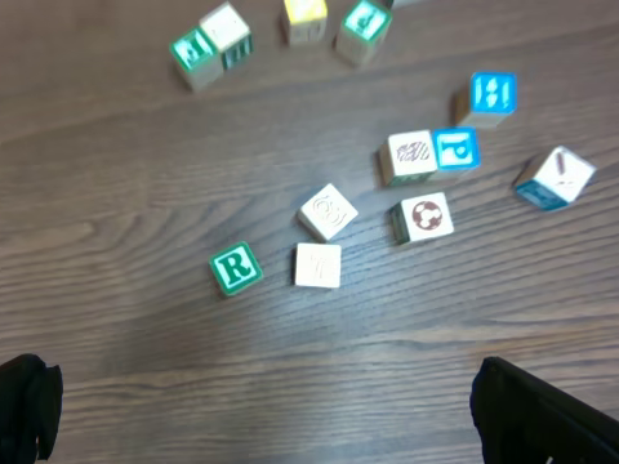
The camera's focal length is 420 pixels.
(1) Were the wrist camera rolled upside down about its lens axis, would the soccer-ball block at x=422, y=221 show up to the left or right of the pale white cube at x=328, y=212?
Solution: left
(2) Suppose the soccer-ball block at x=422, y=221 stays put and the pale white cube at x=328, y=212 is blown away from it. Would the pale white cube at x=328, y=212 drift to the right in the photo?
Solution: no
